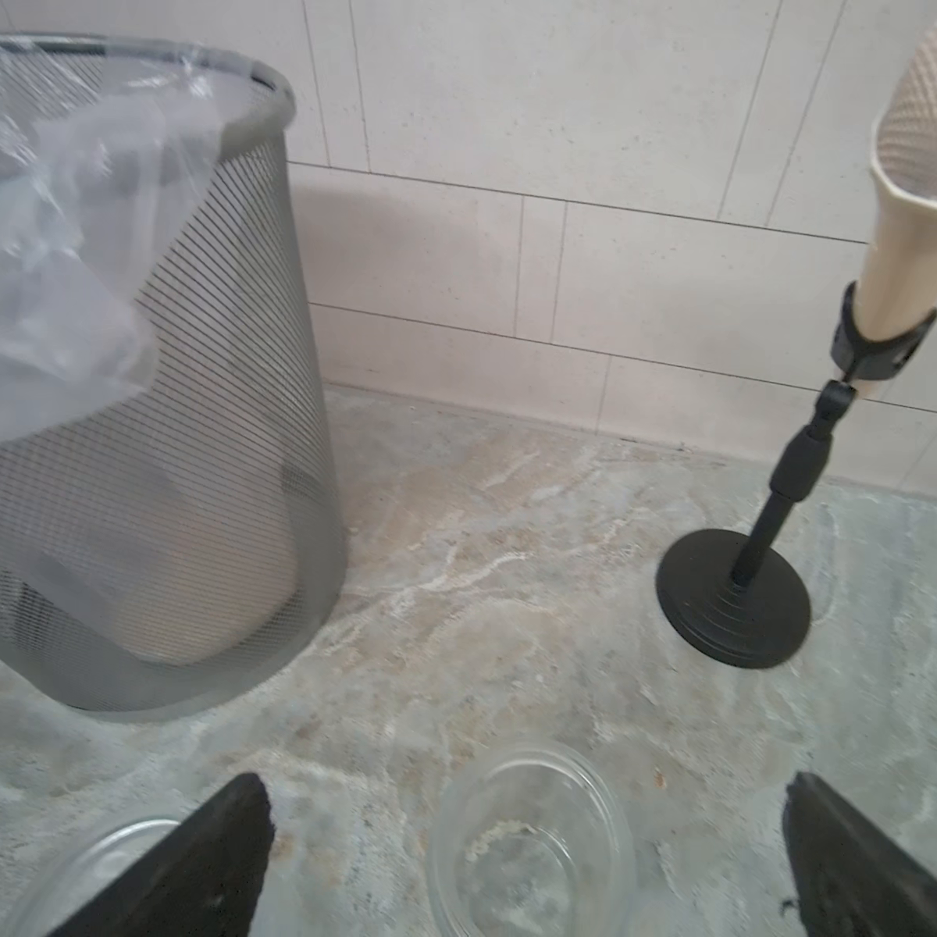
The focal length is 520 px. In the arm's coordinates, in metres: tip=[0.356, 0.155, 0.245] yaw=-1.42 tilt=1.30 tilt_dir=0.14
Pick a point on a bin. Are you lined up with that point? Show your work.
Bin: at (276, 365)
Going straight down, the gripper lands: below the picture
Error right in the picture ≈ -0.123 m
Error up in the picture ≈ 0.201 m
Picture right, in the arm's axes = (cos(yaw), sin(yaw)) = (cos(-1.42), sin(-1.42)) = (0.150, -0.989)
Picture up, in the arm's axes = (-sin(yaw), cos(yaw)) = (0.989, 0.150)
Move = error right × picture right + error up × picture up = -0.123 × (0.150, -0.989) + 0.201 × (0.989, 0.150) = (0.180, 0.152) m
New position = tip + move = (0.356, 0.155) + (0.180, 0.152) = (0.536, 0.307) m
Length of the move = √(0.180² + 0.152²) = 0.236 m
Lined up (within 0.02 m)? 0.236 ≥ 0.02, so no
